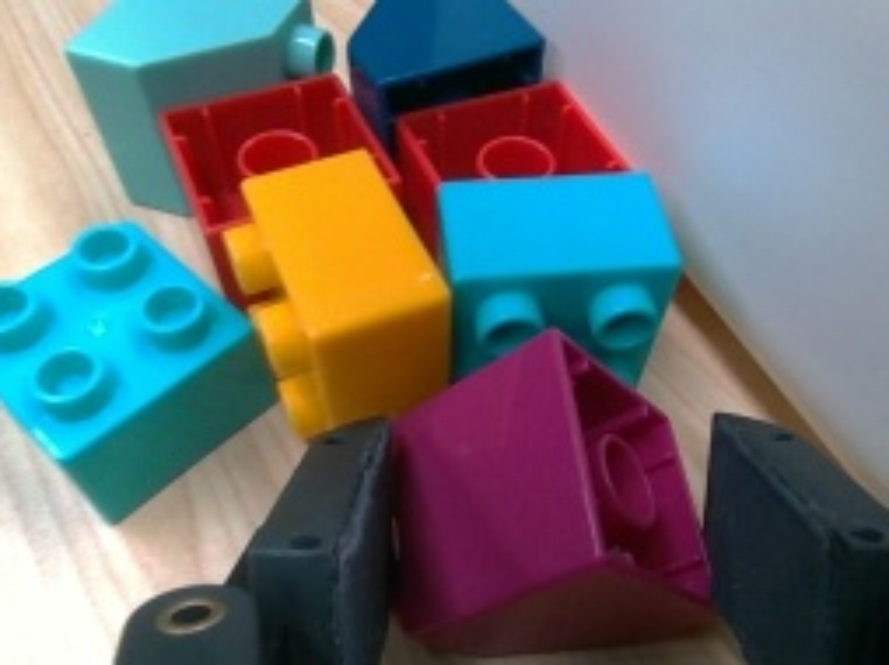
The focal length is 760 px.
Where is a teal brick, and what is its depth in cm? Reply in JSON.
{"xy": [106, 362], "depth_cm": 10.1}
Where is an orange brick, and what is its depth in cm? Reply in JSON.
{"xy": [351, 295], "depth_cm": 9.6}
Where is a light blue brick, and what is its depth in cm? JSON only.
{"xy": [554, 264], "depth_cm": 10.1}
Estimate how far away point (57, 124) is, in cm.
15.8
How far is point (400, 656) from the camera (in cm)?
10.3
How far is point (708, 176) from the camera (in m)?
0.112
